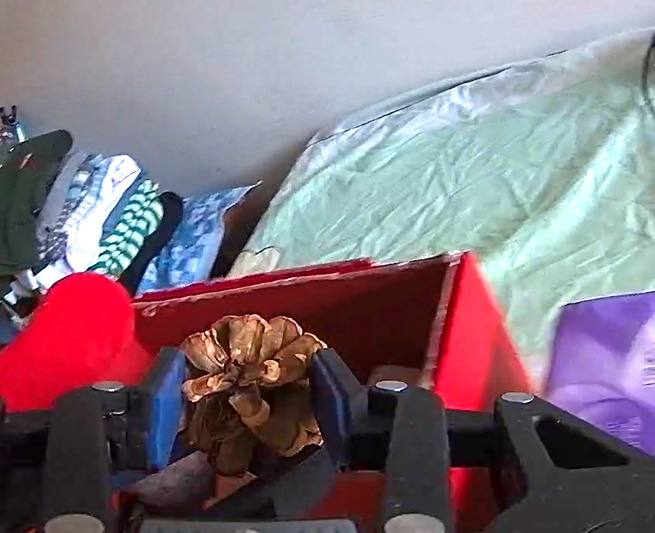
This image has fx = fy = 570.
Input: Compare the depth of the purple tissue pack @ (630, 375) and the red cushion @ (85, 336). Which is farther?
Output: red cushion
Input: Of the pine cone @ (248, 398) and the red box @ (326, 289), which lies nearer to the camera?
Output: pine cone
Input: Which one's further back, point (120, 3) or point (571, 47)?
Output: point (120, 3)
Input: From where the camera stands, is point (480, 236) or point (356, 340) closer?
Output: point (356, 340)
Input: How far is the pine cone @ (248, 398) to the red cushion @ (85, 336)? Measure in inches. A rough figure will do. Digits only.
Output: 8
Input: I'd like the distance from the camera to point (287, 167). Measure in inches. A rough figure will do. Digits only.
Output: 31
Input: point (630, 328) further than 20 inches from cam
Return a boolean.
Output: false
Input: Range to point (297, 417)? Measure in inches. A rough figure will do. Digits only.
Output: 6
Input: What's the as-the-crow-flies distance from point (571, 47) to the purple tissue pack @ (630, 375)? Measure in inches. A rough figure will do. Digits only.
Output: 17
